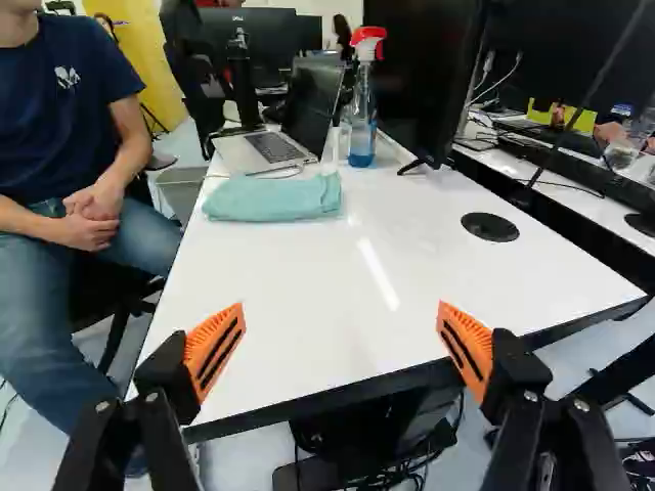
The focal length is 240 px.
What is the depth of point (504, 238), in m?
0.379
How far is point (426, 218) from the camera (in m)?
0.426
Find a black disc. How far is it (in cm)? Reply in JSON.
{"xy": [489, 227], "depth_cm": 40.4}
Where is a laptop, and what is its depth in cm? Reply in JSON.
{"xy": [297, 145], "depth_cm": 70.0}
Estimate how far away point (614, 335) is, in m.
1.073
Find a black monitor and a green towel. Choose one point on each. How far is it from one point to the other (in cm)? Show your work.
Black monitor: at (431, 48), depth ≈ 45.1 cm
Green towel: at (247, 198), depth ≈ 44.2 cm
Offset in the image plane ≈ 44.4 cm
Depth offset = 45.1 − 44.2 = 0.9 cm
Straight-line distance = √(offset in the image plane² + depth offset²) = √(44.4² + 0.9²) = 44.4 cm
